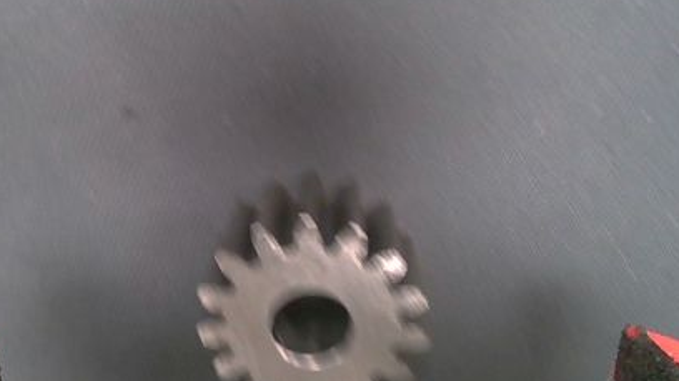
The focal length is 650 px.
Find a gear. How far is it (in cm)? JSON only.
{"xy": [312, 306], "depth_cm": 12.3}
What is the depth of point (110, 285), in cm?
14.3
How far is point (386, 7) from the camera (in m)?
0.116
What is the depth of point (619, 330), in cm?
13.6
